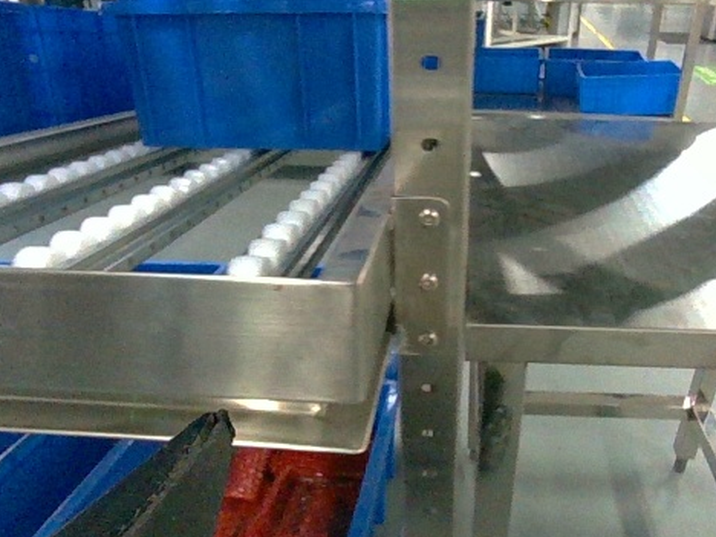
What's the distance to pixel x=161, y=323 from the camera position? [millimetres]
307 millimetres
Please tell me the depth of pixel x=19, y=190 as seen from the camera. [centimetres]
61.3 centimetres
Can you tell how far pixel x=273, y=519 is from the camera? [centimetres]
79.5 centimetres
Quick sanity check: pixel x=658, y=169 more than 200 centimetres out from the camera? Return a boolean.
false
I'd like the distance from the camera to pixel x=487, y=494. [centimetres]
61.0 centimetres
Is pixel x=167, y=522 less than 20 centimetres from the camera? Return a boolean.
true
